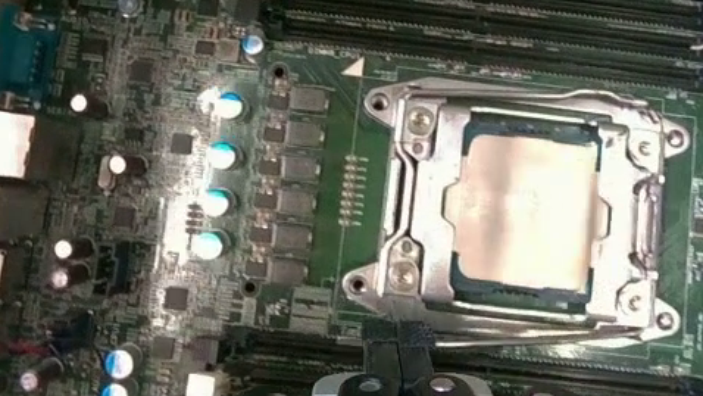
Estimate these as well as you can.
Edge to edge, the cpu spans 4.5 centimetres.
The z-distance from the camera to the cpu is 17.4 centimetres.
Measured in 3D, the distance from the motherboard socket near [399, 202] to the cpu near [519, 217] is 3.6 centimetres.
